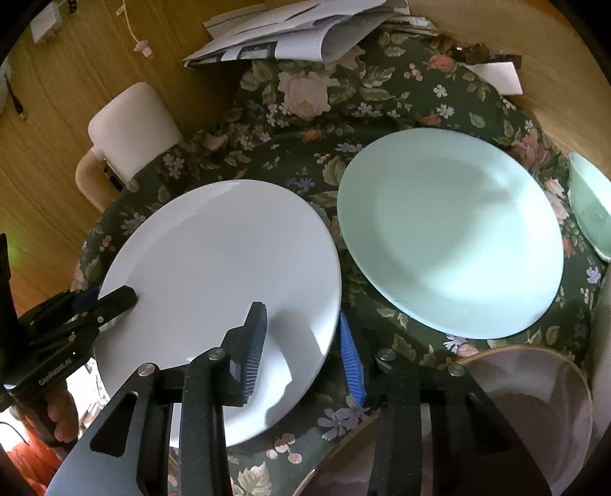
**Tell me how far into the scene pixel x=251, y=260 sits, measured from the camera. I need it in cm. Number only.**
15.4

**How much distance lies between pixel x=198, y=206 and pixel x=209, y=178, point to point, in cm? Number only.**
6.0

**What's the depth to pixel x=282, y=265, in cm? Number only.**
14.2

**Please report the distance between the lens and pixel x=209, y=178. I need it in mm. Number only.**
232

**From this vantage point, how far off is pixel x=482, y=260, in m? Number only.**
0.121

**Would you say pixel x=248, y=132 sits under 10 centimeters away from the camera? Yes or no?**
no

